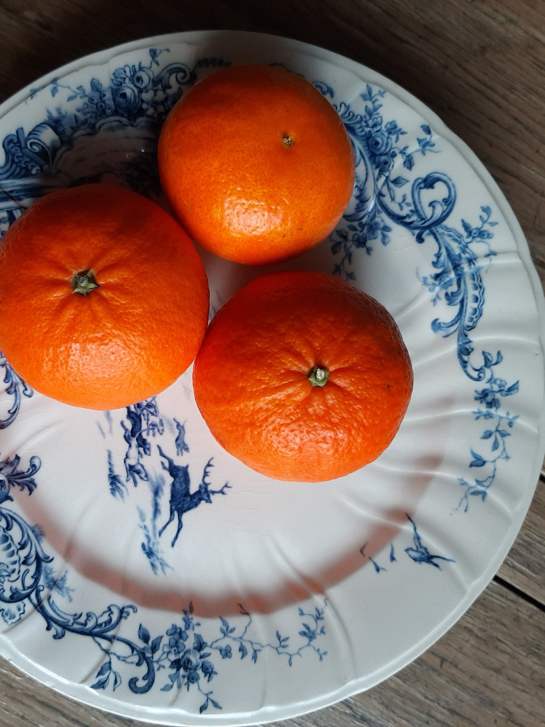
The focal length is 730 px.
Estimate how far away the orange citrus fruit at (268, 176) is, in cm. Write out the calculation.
Opposite edges: (256, 65), (256, 264)
Real size ~ 6.4 cm
Apparent size = 264 - 65 = 199 px
Depth = focal length * real size / apparent size = 730 * 6.4 / 199 = 23.5 cm
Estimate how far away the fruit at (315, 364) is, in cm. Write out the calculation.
Opposite edges: (192, 376), (413, 376)
Real size ~ 7.1 cm
Apparent size = 413 - 192 = 221 px
Depth = focal length * real size / apparent size = 730 * 7.1 / 221 = 23.5 cm
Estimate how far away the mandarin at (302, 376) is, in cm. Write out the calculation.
Opposite edges: (192, 376), (412, 376)
Real size ~ 7.1 cm
Apparent size = 412 - 192 = 220 px
Depth = focal length * real size / apparent size = 730 * 7.1 / 220 = 23.6 cm
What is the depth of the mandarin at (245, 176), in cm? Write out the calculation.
Opposite edges: (256, 65), (256, 264)
Real size ~ 6.4 cm
Apparent size = 264 - 65 = 199 px
Depth = focal length * real size / apparent size = 730 * 6.4 / 199 = 23.5 cm
